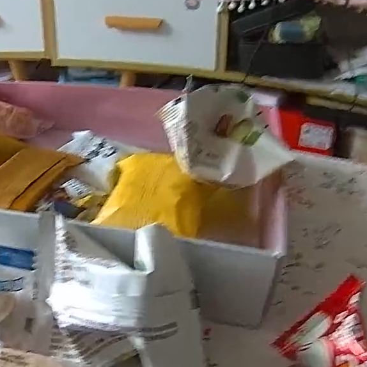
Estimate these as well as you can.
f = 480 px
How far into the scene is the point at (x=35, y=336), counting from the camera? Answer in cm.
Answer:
18.6 centimetres
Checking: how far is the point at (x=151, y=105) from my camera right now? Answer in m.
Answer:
0.383 metres
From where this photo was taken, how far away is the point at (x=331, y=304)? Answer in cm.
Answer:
21.1 centimetres
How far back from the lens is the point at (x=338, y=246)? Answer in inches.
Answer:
11.6 inches
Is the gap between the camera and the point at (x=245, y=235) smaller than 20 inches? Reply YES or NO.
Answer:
YES
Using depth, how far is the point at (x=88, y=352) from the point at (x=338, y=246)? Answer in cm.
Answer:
18.0 centimetres
